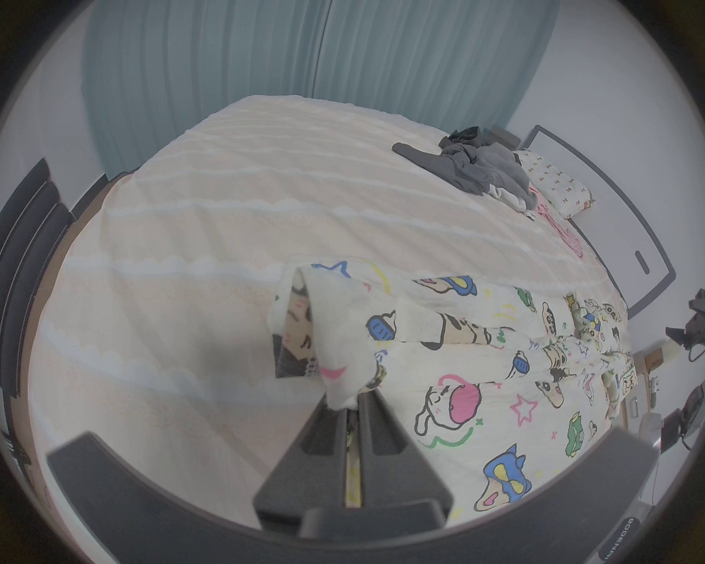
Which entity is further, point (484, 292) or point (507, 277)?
point (507, 277)

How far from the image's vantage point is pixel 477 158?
360mm

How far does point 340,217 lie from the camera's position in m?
0.17

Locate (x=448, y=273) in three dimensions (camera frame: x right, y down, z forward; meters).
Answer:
(0.090, -0.008, 0.164)

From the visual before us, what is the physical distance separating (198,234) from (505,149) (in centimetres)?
64.4

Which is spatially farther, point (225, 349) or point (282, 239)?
point (282, 239)

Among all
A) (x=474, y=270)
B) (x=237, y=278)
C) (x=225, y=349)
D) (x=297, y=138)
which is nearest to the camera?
(x=225, y=349)

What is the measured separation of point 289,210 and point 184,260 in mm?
98

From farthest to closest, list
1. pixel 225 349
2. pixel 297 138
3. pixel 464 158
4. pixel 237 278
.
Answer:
pixel 464 158, pixel 297 138, pixel 237 278, pixel 225 349

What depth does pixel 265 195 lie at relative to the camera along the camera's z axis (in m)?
0.17

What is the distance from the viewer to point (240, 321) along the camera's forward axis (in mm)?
102

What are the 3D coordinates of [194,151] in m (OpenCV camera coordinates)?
(-0.254, -0.212, 0.215)

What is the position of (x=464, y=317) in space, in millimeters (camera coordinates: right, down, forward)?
(77, 24, 118)

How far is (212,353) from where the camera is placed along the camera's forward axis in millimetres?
87

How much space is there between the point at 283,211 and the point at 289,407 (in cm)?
15.4

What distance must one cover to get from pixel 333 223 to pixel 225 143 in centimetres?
27.5

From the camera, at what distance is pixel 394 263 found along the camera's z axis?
0.15 m

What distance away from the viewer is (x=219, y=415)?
7.1cm

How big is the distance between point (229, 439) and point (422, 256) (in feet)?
0.62

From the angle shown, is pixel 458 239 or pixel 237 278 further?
pixel 458 239

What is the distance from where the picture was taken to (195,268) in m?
0.11

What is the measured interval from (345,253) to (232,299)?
0.09 meters

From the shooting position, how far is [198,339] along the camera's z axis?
89 mm
